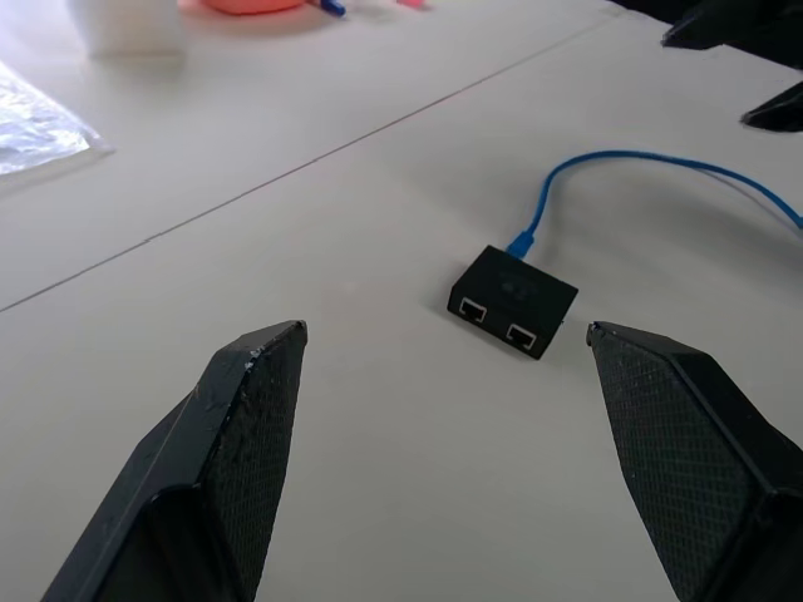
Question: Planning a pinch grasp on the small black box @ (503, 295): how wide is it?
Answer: roughly 5.1 cm

